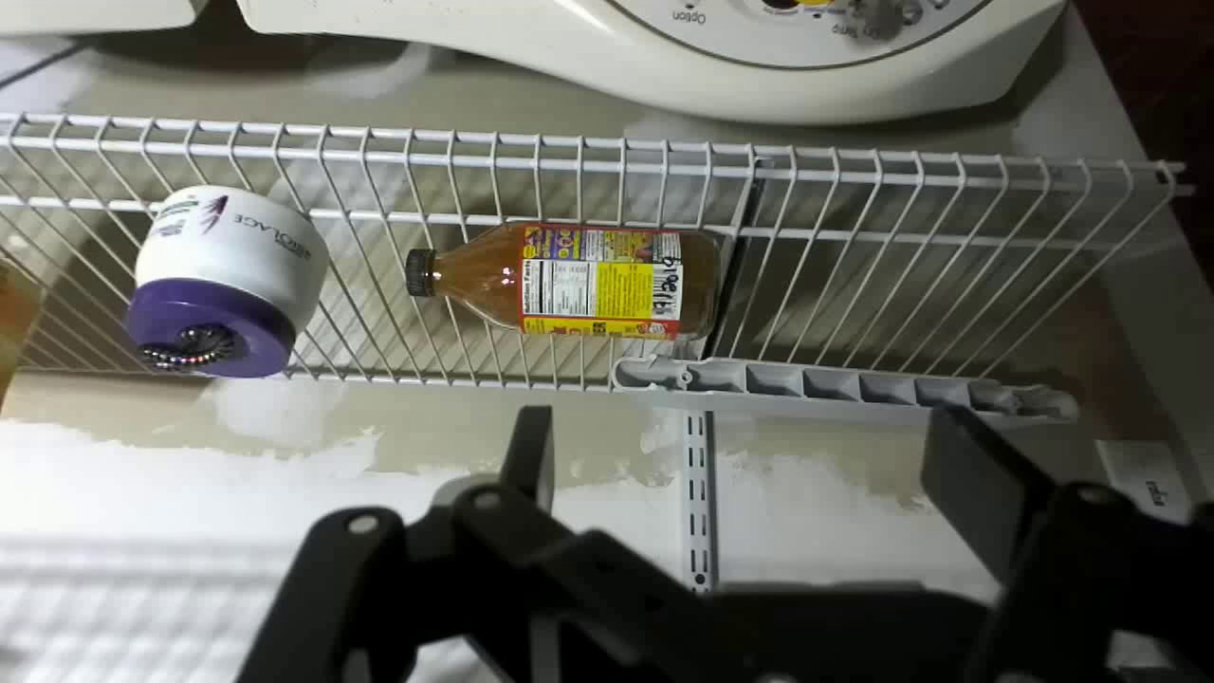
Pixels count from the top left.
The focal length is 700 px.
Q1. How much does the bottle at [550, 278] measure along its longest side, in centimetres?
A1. Maybe 18.9 centimetres.

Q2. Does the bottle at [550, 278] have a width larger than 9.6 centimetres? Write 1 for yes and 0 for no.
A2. 0

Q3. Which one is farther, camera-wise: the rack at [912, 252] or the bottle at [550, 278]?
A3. the rack

